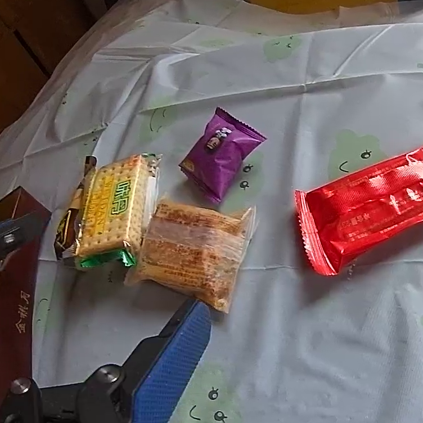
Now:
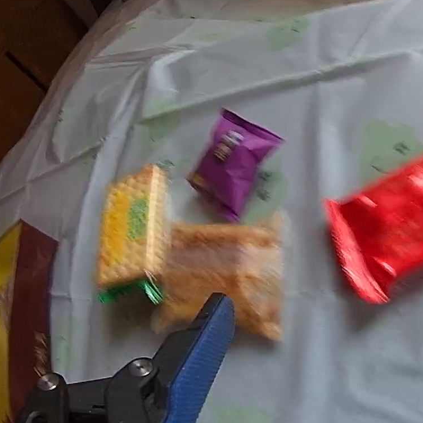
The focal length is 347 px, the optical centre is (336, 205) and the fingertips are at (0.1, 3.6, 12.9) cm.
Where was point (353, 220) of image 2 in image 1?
[316, 210]
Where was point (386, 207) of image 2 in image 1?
[345, 201]
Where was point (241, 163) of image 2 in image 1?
[228, 155]
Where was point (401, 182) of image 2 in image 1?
[361, 182]
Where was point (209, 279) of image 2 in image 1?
[180, 251]
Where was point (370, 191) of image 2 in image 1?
[334, 187]
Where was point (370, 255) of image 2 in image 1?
[327, 239]
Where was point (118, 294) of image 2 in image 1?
[97, 260]
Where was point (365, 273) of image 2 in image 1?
[322, 255]
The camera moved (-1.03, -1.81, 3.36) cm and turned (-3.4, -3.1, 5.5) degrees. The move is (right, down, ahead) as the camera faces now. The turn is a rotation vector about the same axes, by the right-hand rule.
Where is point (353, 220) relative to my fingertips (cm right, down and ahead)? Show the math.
Same point in image 1: (316, 210)
Lens distortion: small
Corrected for the turn = (316, 210) rotated by (3.4, 3.1, -5.5) degrees = (334, 190)
Parallax in y = 190 - 220 = -30 px
Pixels from centre = 190 - 205 = -15 px
Depth = (focal length * move down - pixels from centre * move ahead) / parallax = (347 * (-1.81) - (-15) * 3.36) / (-30) = (-628.07 - (-50.4)) / (-30) = -577.67 / (-30) = 19.3 cm
Right of the camera = (x - centre x) * depth / focal length = (353 - 336) * 19.3 / 347 = 0.9 cm
Down from the camera = (y - centre y) * depth / focal length = (220 - 205) * 19.3 / 347 = 0.8 cm
Offset = (right, down, depth) - fingertips = (0.9, 0.8, 19.3) - (0.1, 3.6, 12.9) = (0.8, -2.8, 6.4) cm
Between the fingers? no
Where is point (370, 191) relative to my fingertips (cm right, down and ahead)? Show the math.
Same point in image 1: (334, 187)
Lens distortion: small
Corrected for the turn = (334, 187) rotated by (3.4, 3.1, -5.5) degrees = (350, 166)
Parallax in y = 166 - 191 = -25 px
Pixels from centre = 166 - 205 = -39 px
Depth = (focal length * move down - pixels from centre * move ahead) / parallax = (347 * (-1.81) - (-39) * 3.36) / (-25) = (-628.07 - (-131.04)) / (-25) = -497.03 / (-25) = 19.9 cm
Right of the camera = (x - centre x) * depth / focal length = (370 - 336) * 19.9 / 347 = 1.9 cm
Down from the camera = (y - centre y) * depth / focal length = (191 - 205) * 19.9 / 347 = -0.8 cm
Offset = (right, down, depth) - fingertips = (1.9, -0.8, 19.9) - (0.1, 3.6, 12.9) = (1.8, -4.4, 7.0) cm
Between the fingers? no
